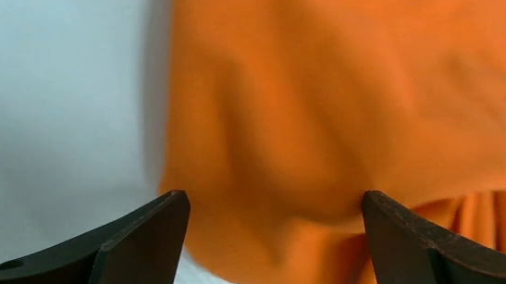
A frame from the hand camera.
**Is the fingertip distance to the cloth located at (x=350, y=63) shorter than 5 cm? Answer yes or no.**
no

